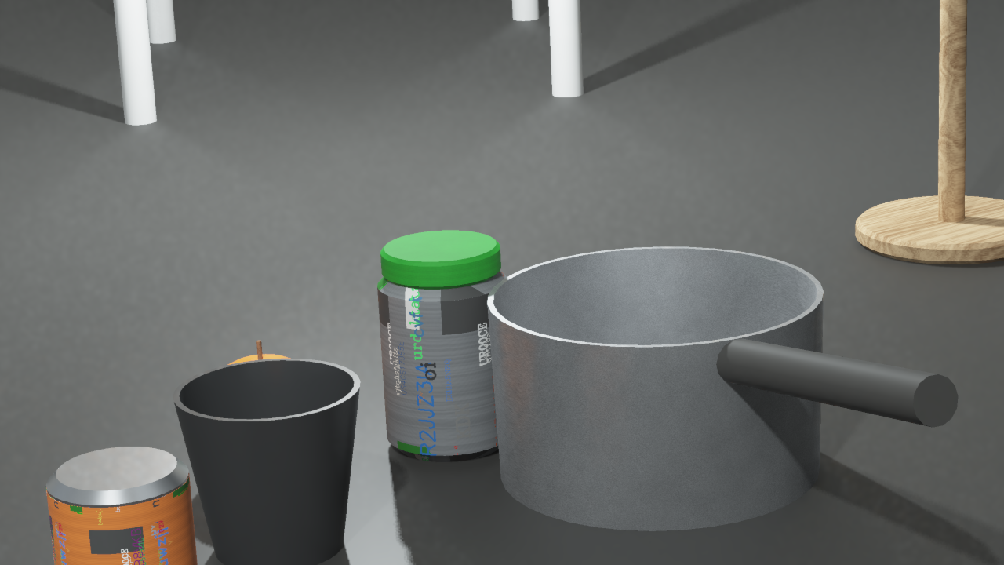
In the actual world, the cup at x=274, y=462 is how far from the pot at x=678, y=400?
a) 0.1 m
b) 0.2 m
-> b
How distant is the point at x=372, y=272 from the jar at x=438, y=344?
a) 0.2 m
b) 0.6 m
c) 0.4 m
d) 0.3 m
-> c
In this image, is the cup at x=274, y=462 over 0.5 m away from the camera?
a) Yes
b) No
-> a
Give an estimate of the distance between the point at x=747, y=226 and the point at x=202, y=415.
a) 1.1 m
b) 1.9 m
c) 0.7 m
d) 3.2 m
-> c
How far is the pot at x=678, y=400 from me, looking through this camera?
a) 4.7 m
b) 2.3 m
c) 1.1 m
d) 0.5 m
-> c
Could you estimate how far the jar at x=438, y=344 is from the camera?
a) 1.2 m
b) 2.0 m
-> a
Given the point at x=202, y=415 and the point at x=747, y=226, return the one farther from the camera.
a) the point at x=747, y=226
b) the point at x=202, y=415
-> a
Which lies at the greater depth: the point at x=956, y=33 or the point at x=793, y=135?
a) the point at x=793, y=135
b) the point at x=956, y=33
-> a
